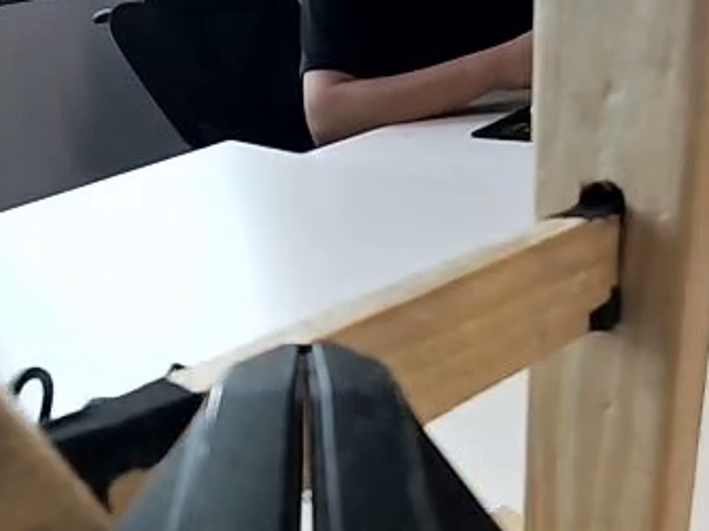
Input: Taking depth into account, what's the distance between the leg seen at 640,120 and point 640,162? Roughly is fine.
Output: 8 millimeters.
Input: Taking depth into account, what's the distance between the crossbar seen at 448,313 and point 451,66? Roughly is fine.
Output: 828 millimeters.
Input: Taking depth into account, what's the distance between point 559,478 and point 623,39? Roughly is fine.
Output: 103 millimeters.
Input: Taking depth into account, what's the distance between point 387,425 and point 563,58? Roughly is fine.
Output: 99 millimeters.
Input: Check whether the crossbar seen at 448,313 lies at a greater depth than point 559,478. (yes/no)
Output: No.
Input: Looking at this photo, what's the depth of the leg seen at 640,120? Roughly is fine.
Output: 135 millimeters.
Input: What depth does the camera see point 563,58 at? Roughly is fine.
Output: 143 millimeters.
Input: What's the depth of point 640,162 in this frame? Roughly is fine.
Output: 137 millimeters.
